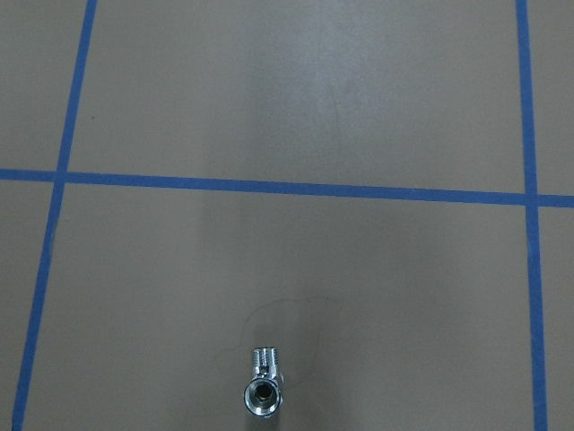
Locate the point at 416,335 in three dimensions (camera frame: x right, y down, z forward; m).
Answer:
(0.103, 0.096, 0.329)

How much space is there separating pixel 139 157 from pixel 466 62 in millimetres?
302

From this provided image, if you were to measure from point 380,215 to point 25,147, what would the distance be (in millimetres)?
322

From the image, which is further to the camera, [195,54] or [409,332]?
[195,54]

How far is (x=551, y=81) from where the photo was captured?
1.180 ft

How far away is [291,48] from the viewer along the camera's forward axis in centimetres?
37.8

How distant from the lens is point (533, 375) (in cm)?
31.9

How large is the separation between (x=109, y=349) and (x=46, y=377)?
0.056 m

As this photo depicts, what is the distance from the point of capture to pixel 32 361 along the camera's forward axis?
339 millimetres

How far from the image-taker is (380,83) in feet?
1.205

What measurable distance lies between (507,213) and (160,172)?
297mm

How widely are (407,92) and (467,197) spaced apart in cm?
10.4

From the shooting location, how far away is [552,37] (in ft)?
1.203

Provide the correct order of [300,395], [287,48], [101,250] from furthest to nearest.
1. [287,48]
2. [101,250]
3. [300,395]

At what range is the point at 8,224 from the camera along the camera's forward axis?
1.186 feet

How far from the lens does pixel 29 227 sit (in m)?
0.360

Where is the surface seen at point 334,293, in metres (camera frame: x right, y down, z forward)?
(0.038, 0.065, 0.338)

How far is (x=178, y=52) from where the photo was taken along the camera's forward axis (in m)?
0.383

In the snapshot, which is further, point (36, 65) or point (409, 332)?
point (36, 65)

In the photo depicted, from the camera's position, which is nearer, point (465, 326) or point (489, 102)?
point (465, 326)

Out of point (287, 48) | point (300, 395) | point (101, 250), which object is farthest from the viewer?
point (287, 48)

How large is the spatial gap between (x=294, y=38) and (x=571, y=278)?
31.1 centimetres

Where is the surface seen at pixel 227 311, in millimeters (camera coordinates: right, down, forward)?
(-49, 80, 339)
